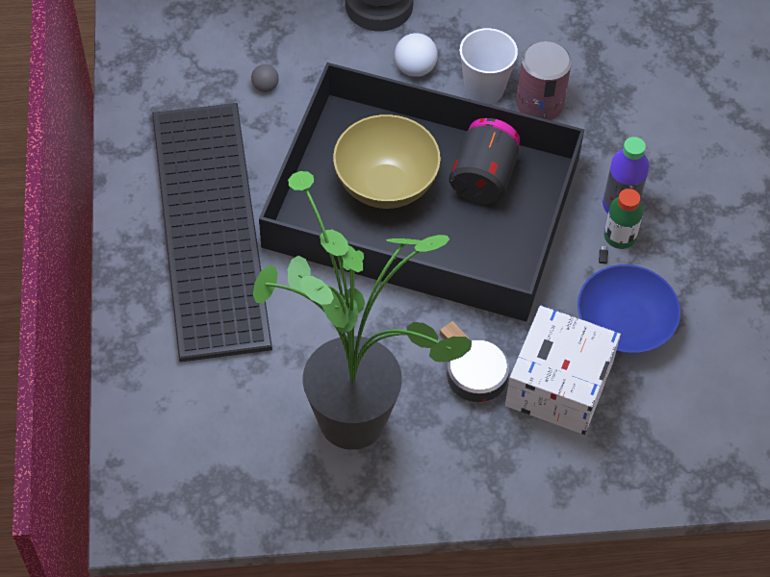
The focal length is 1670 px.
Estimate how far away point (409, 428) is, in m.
2.28
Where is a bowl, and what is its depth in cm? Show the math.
Pixel: (386, 161)
Opposite edges: (334, 161), (439, 161)
Span in the image = 439 - 334 = 105 px
Physical span ≈ 15.4 cm
Distance from the camera = focal length * physical span / span in the image = 1670 * 15.4 / 105 = 244.9 cm
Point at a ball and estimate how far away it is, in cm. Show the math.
Pixel: (416, 55)
Opposite edges: (395, 55), (437, 55)
Span in the image = 437 - 395 = 42 px
Physical span ≈ 6.5 cm
Distance from the camera = focal length * physical span / span in the image = 1670 * 6.5 / 42 = 258.5 cm
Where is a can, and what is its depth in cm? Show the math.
Pixel: (479, 372)
Opposite edges: (457, 394), (502, 350)
Span in the image = sqrt((502 - 457)^2 + (394 - 350)^2) = 63 px
Physical span ≈ 8.8 cm
Distance from the camera = focal length * physical span / span in the image = 1670 * 8.8 / 63 = 233.3 cm
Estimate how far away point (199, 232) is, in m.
2.42
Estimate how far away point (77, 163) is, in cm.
274.6
